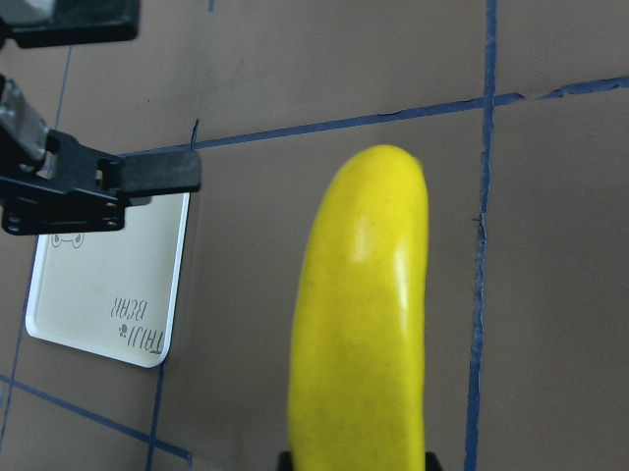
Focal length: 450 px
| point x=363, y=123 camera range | 49.1 cm |
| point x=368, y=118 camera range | 48.8 cm |
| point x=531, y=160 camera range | 39.0 cm |
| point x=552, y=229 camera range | 37.3 cm |
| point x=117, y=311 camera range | 67.4 cm |
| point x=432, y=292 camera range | 41.9 cm |
